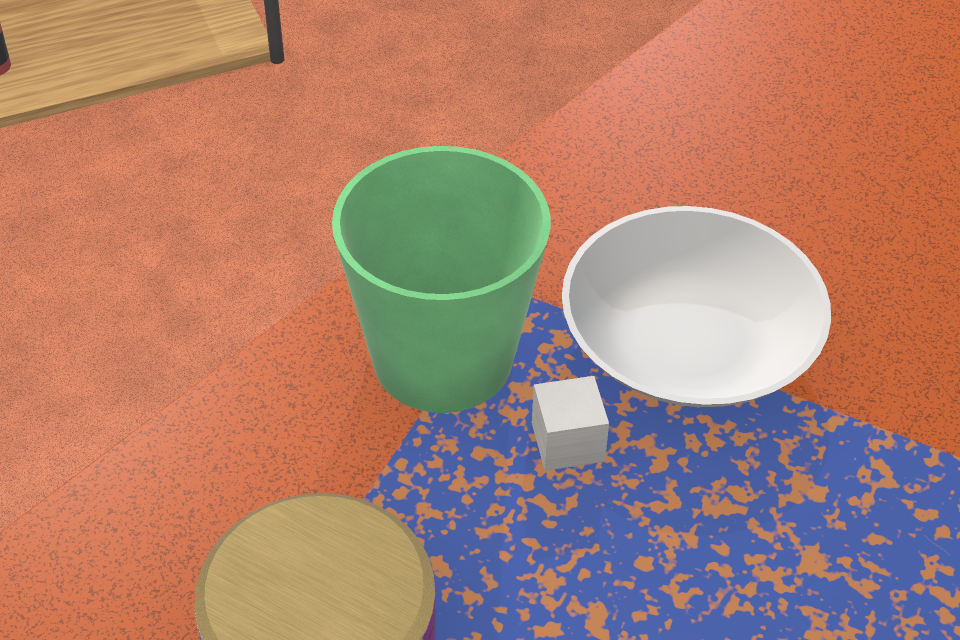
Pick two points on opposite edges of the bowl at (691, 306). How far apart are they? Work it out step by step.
Actual span ~ 11.1 cm
Edges: (563, 306), (830, 306)
Span in pixels = 830 - 563 = 267 px
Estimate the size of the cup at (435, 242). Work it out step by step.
Actual span ~ 10.6 cm
Edges: (392, 396), (462, 147)
Span in pixels = sqrt((462 - 392)**2 + (396 - 147)**2) = 259 px
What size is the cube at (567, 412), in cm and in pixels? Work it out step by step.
Actual span ~ 3.5 cm
Edges: (563, 380), (576, 465)
Span in pixels = sqrt((576 - 563)**2 + (465 - 380)**2) = 86 px
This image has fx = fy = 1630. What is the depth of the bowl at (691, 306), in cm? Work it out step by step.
Distance = focal length * actual span / span in pixels = 1630 * 11.1 / 267 = 67.8 cm
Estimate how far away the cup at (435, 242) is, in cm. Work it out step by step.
Distance = focal length * actual span / span in pixels = 1630 * 10.6 / 259 = 66.7 cm
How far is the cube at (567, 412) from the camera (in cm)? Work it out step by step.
Distance = focal length * actual span / span in pixels = 1630 * 3.5 / 86 = 66.3 cm
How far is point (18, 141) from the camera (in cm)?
211.4
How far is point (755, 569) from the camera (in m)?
0.621
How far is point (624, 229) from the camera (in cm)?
70.9
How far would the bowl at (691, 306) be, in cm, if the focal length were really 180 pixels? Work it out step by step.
Distance = focal length * actual span / span in pixels = 180 * 11.1 / 267 = 7.5 cm
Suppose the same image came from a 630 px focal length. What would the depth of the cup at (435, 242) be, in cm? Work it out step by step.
Distance = focal length * actual span / span in pixels = 630 * 10.6 / 259 = 25.8 cm
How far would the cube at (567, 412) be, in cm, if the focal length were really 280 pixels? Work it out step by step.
Distance = focal length * actual span / span in pixels = 280 * 3.5 / 86 = 11.4 cm
